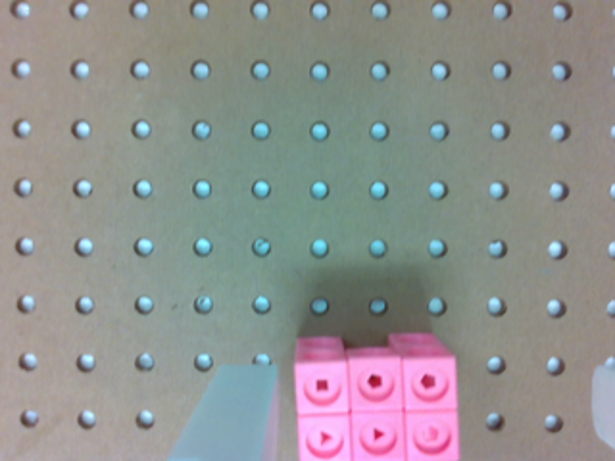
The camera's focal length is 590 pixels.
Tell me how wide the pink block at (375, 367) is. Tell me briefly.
Roughly 0.02 m.

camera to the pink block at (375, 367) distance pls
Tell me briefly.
Maybe 0.21 m.

